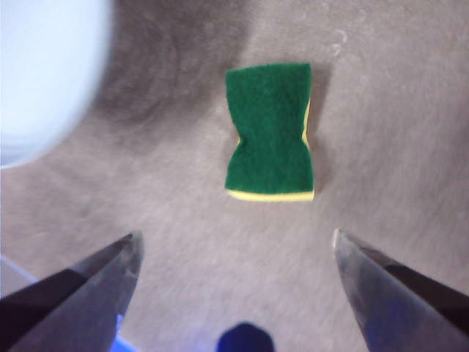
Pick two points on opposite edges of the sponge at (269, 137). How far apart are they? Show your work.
Physical size ≈ 10.5 cm
Opposite edges: (269, 64), (269, 200)
Apparent size = 200 - 64 = 136 px
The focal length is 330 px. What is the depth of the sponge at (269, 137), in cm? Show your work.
Distance = focal length · physical size / apparent size = 330 · 10.5 / 136 = 25.5 cm
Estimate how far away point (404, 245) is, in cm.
24.8
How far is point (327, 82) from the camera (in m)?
0.28
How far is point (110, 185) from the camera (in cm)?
31.6
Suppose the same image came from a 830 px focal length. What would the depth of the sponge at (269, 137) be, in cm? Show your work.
Distance = focal length · physical size / apparent size = 830 · 10.5 / 136 = 64.1 cm
